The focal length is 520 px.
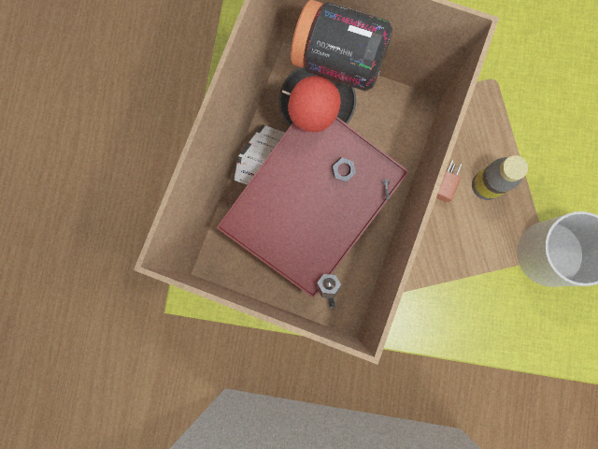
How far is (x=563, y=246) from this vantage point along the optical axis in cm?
72.8

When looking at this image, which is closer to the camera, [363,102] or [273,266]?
[273,266]

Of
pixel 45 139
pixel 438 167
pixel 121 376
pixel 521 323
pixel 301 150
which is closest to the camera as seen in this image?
pixel 438 167

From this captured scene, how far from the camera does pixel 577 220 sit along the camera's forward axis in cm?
68.3

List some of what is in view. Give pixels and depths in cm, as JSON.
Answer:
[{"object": "bottle", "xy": [499, 177], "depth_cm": 65.7}, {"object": "jar", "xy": [340, 44], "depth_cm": 54.0}, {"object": "nut", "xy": [328, 279], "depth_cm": 64.3}]

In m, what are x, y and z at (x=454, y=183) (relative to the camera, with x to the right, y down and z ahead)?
(0.216, -0.056, 0.721)

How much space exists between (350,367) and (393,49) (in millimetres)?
1076

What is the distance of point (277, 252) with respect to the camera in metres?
0.653

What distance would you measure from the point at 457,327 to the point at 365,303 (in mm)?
131

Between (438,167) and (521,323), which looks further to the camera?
(521,323)

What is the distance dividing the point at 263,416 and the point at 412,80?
0.900 metres

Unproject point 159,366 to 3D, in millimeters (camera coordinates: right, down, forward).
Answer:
(-417, 422, 1552)

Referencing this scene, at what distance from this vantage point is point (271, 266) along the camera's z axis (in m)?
0.647

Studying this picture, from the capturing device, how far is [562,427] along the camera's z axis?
1.498m

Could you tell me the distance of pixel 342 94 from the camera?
75.5 cm

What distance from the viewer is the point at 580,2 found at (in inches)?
30.66

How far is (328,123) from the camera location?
0.585 metres

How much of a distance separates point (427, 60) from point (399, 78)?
0.081 meters
